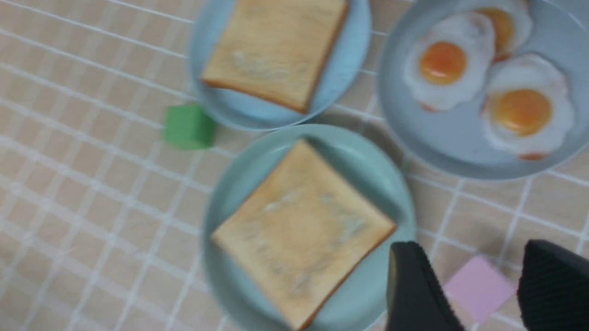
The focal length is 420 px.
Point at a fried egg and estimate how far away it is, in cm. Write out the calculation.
Position in the image: (528, 109)
Edge pixels: (512, 153), (548, 60)
Apparent size = √((548 - 512)² + (153 - 60)²) = 100 px
Physical size ≈ 8.4 cm
Distance = focal length × physical size / apparent size = 420 × 8.4 / 100 = 35.3 cm
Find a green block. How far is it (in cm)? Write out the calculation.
Position in the image: (189, 129)
Edge pixels: (164, 126), (216, 126)
Apparent size = 216 - 164 = 52 px
Physical size ≈ 4.9 cm
Distance = focal length × physical size / apparent size = 420 × 4.9 / 52 = 39.6 cm
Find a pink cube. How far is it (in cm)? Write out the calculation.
Position in the image: (479, 288)
Edge pixels: (462, 307), (497, 270)
Apparent size = √((497 - 462)² + (307 - 270)²) = 51 px
Physical size ≈ 3.6 cm
Distance = focal length × physical size / apparent size = 420 × 3.6 / 51 = 29.6 cm
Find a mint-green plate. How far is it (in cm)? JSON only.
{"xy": [355, 307], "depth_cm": 34.6}
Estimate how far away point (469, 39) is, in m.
0.362
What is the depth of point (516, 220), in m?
0.330
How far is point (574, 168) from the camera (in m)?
0.327
